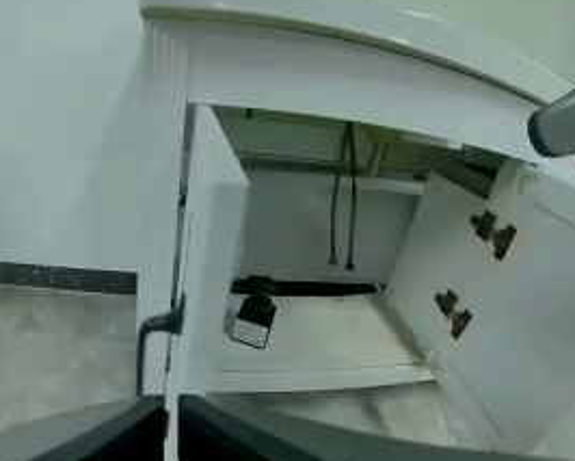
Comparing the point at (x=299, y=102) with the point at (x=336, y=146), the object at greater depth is the point at (x=336, y=146).
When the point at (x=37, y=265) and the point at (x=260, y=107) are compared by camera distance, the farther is the point at (x=37, y=265).
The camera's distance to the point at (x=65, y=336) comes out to 730 millimetres.
